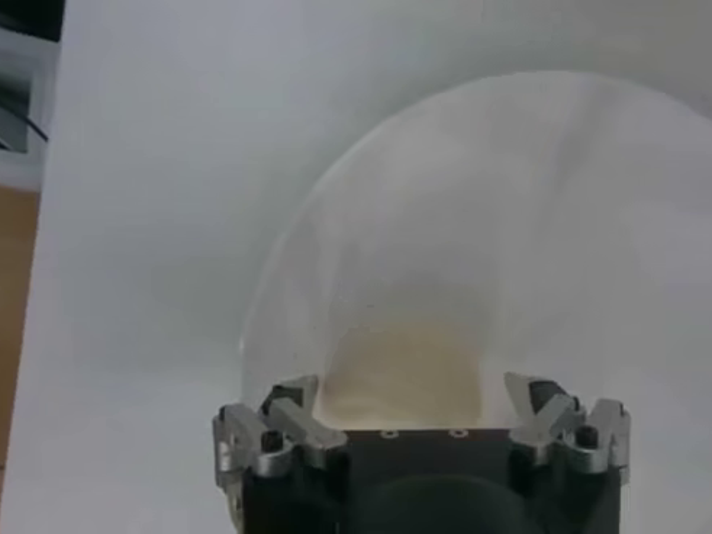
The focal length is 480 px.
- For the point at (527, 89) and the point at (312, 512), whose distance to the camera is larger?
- The point at (527, 89)
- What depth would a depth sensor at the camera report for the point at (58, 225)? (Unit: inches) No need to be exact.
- Roughly 9 inches
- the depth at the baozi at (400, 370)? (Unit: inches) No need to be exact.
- Roughly 9 inches
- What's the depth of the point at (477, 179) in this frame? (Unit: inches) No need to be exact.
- Roughly 9 inches
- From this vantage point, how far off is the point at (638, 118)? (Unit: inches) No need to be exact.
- Roughly 9 inches
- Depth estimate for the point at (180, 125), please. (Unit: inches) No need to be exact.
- Roughly 9 inches
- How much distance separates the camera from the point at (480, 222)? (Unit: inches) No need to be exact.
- Roughly 9 inches
